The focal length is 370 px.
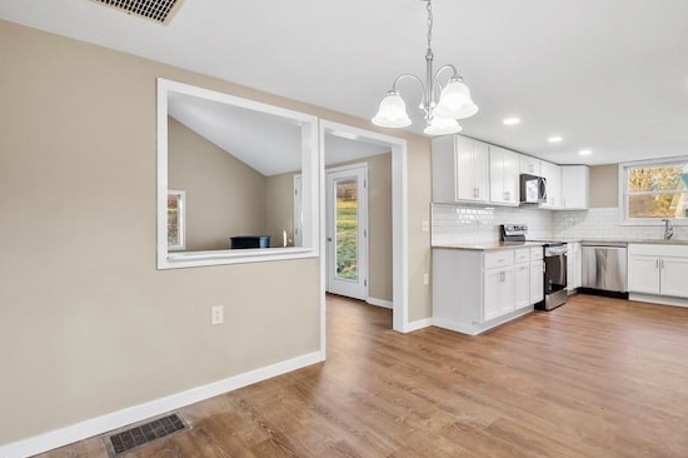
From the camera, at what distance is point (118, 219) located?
2.21m

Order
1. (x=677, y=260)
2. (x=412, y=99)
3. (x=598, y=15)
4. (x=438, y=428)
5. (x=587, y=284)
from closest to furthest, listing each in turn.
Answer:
1. (x=598, y=15)
2. (x=438, y=428)
3. (x=412, y=99)
4. (x=677, y=260)
5. (x=587, y=284)

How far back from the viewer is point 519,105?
3.19 m

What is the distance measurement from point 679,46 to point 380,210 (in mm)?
3547

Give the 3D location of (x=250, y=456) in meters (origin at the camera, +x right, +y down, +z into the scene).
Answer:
(-0.48, 1.18, 1.93)

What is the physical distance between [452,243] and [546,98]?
2.08 m

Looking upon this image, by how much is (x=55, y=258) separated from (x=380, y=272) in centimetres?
396

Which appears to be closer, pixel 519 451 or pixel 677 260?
pixel 519 451

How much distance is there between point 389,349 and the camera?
3.48 m

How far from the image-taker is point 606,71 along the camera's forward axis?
249 cm

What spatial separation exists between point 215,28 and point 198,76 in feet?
2.18

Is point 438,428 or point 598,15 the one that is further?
point 438,428

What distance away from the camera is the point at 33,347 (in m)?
1.96

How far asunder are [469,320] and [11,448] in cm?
367

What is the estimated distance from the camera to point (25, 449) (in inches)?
76.4

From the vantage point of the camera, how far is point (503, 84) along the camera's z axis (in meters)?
2.70

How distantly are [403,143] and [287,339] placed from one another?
7.76 feet

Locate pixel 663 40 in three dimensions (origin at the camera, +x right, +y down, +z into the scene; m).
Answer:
(1.81, -1.07, 2.06)

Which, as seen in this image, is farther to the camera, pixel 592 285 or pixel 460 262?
pixel 592 285

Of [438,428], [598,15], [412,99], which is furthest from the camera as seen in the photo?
[412,99]

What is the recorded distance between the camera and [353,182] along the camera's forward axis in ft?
18.9

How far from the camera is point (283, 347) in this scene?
2.98 meters

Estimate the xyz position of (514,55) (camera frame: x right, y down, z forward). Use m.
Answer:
(1.05, -1.06, 2.24)
